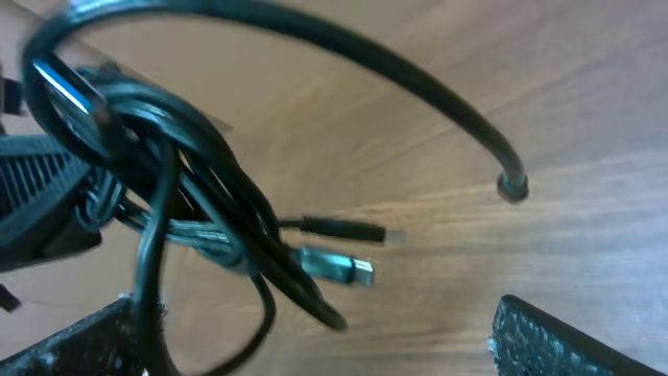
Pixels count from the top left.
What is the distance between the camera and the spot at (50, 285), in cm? 78.4 cm
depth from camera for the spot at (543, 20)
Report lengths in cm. 42.7 cm
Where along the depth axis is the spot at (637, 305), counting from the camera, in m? 0.266 m
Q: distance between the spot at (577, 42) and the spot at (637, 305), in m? 0.287 m
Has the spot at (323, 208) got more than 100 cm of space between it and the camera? Nope
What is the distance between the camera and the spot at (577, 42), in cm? 38.3 cm
